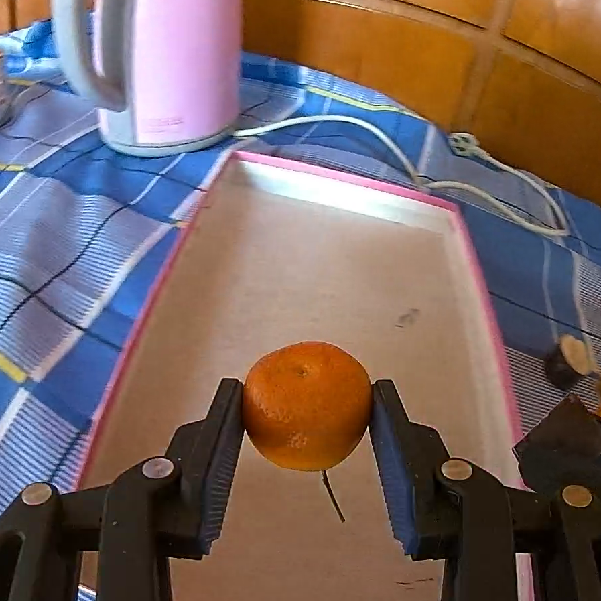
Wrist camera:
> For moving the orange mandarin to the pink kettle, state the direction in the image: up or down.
Up
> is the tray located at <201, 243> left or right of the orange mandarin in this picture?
Left
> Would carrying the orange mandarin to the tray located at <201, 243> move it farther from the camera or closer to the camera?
Farther
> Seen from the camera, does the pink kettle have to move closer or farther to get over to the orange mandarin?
Closer
